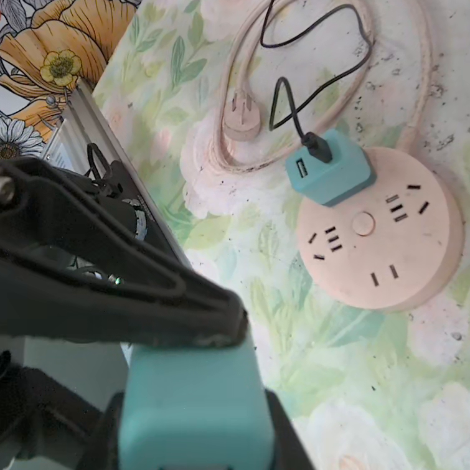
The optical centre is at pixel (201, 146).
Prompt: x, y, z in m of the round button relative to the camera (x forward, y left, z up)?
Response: (0.275, -0.110, -0.029)

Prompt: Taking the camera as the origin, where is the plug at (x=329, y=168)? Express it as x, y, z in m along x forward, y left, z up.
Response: (0.253, -0.081, 0.004)

